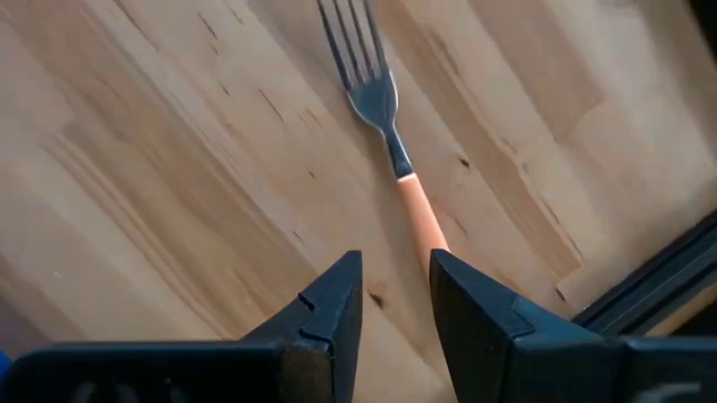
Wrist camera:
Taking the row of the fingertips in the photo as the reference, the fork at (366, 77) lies above it.
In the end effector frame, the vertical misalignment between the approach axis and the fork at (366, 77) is 0.050 meters up.
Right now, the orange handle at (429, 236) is 0.096 meters from the gripper tips.
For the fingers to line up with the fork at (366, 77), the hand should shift 0.010 meters left.
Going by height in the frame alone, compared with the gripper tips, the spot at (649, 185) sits higher.
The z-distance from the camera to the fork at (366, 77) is 0.184 meters.
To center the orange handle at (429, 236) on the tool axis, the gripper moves 0.025 meters right and 0.032 meters down.
